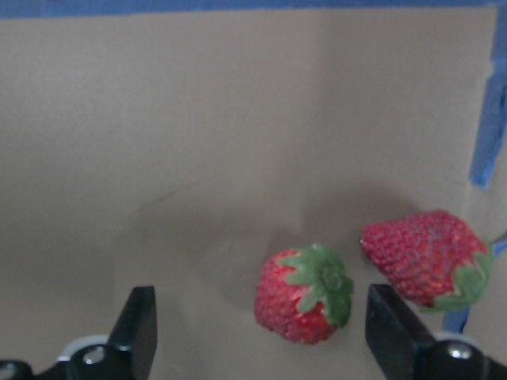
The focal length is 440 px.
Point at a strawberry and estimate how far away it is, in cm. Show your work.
Pixel: (304, 286)
Edge pixels: (296, 342), (312, 245)
Size in the image = √((312 − 296)² + (342 − 245)²) = 98 px
Real size ≈ 3.0 cm
Depth = focal length × real size ÷ size in the image = 440 × 3.0 ÷ 98 = 13.5 cm
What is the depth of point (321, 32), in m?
0.132
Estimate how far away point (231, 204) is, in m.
0.149
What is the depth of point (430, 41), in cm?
13.5
